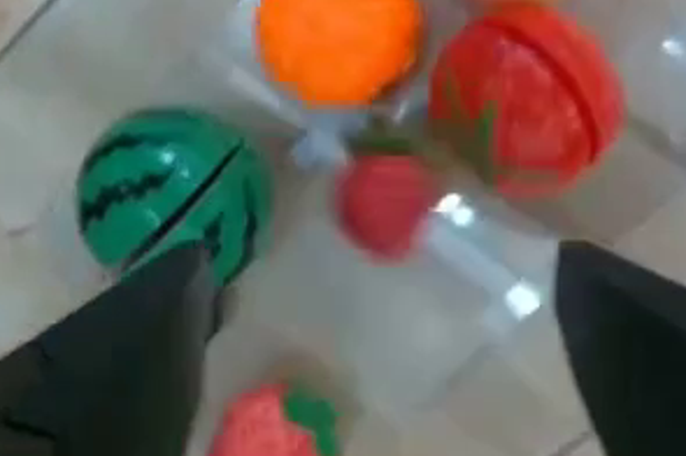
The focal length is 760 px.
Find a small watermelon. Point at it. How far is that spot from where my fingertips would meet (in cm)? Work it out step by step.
Where the fingertips would meet: at (403, 273), depth: about 10.9 cm
Small watermelon: at (168, 194), depth: about 21.9 cm
Forward = object depth - fingertip depth = 21.9 - 10.9 = 11.0 cm
Right of the fingertips: about -5.7 cm
Down from the fingertips: about -0.4 cm
Total distance = sqrt(forward^2 + right^2 + down^2) = sqrt(11.0^2 + (-5.7)^2 + (-0.4)^2) = 12.4 cm
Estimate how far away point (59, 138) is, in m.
0.292
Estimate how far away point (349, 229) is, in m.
0.237
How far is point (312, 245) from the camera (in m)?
0.272
